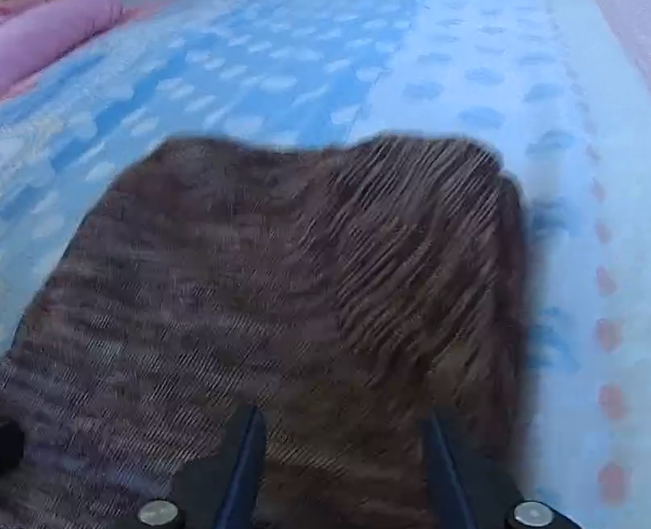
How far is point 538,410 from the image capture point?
15.1cm

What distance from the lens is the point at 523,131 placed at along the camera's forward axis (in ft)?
0.936

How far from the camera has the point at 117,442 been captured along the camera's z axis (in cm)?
16.1

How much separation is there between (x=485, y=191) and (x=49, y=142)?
1.578 feet

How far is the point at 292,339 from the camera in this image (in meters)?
0.184

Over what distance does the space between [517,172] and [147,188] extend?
200mm

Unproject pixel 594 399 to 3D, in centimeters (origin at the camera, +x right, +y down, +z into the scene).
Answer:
(9.4, 4.6, 15.1)

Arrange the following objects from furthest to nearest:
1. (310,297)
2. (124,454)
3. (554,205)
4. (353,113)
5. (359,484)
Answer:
(353,113) → (554,205) → (310,297) → (124,454) → (359,484)

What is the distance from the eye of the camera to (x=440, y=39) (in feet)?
1.467

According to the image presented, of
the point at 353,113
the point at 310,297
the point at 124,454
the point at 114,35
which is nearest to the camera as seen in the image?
the point at 124,454

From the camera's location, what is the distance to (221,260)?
22.2cm

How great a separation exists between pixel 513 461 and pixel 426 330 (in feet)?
0.181

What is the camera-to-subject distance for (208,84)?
0.496 metres

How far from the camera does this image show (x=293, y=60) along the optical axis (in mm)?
482

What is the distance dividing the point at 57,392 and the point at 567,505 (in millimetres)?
192

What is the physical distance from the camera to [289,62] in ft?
1.560

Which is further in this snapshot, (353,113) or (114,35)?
(114,35)

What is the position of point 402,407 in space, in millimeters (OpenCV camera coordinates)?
(24, 45, 153)

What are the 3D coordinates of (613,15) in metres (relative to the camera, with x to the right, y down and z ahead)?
(0.341, -0.306, 0.472)

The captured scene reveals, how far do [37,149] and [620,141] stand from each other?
550mm

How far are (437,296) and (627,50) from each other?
384 millimetres

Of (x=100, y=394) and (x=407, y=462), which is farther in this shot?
(x=100, y=394)

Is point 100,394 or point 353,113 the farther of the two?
point 353,113
